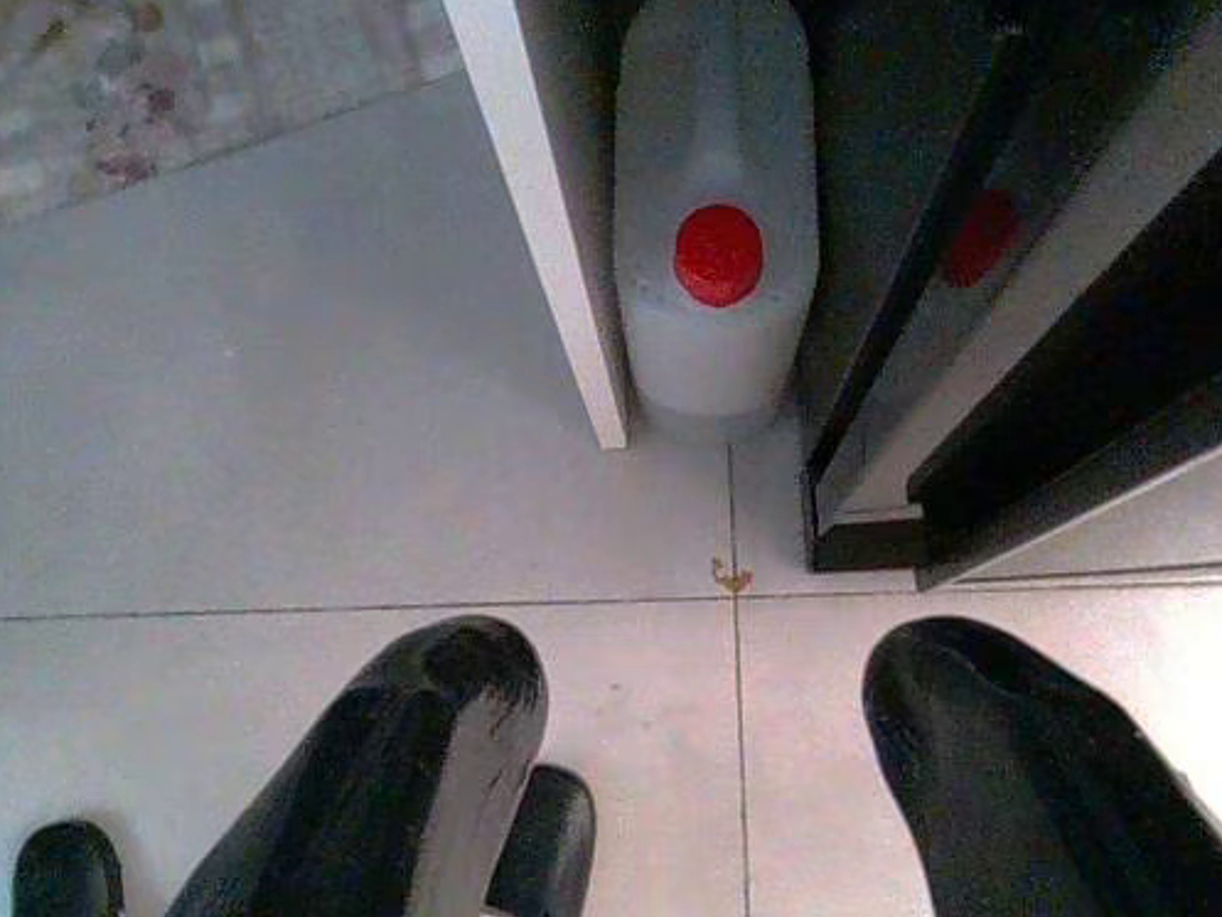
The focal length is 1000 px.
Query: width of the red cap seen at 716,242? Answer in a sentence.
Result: The width across the red cap seen at 716,242 works out to 4.2cm.
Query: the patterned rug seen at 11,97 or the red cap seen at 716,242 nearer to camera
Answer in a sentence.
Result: Comparing the patterned rug seen at 11,97 and the red cap seen at 716,242, the smaller distance from the camera belongs to the red cap.
